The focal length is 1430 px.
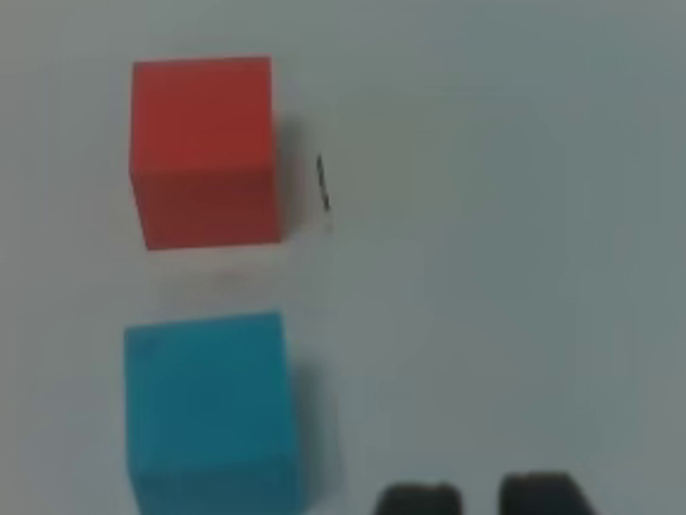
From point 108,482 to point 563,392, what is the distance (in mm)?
123

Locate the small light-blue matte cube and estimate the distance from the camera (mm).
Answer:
(213,423), 349 mm

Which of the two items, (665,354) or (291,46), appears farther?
(291,46)

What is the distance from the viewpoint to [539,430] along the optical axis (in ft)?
1.258

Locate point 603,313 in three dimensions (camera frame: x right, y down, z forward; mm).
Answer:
(74, 16, 404)

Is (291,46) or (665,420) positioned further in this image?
(291,46)

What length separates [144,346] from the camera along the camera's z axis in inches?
14.24

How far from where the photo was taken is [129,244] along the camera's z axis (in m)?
0.423

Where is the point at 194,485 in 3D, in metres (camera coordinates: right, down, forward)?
(-0.036, 0.055, 0.351)

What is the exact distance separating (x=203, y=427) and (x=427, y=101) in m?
0.150

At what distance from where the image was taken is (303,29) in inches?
18.60

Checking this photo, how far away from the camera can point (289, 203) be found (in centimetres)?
43.0

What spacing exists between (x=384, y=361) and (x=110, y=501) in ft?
0.267

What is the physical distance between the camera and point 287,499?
36.4 cm

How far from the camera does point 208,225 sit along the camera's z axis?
0.411m

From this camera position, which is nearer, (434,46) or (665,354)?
(665,354)

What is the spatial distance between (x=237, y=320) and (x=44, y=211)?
0.095 meters

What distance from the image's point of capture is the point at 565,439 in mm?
381

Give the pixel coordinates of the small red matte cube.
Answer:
[206,151]
